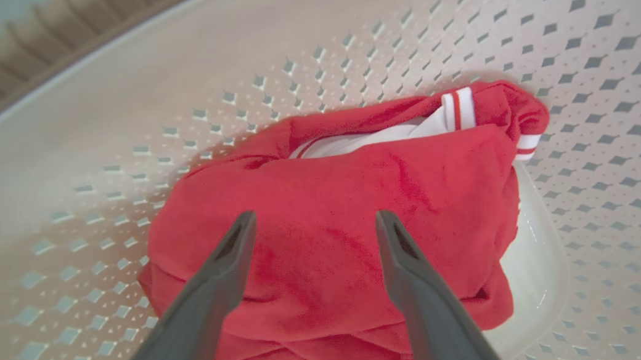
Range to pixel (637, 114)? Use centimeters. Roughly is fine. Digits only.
13
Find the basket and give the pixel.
(105, 98)
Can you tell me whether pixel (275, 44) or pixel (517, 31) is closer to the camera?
pixel (275, 44)
